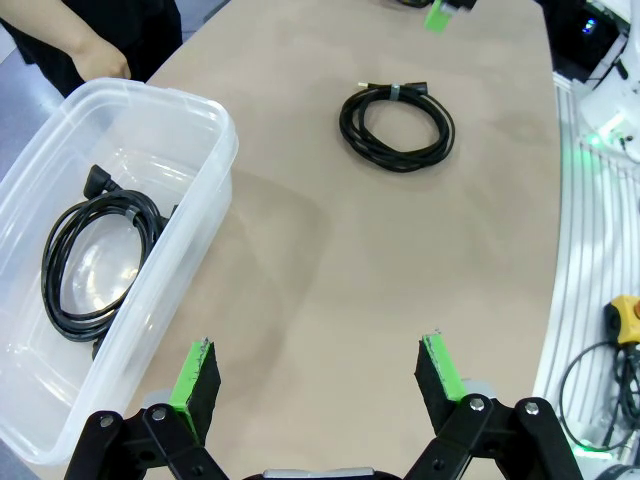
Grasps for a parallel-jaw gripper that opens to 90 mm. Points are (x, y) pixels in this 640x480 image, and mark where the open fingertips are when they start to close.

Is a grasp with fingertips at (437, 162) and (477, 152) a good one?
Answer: No

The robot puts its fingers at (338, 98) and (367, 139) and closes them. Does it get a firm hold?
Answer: No

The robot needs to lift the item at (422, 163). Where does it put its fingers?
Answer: [[335, 107], [372, 118]]

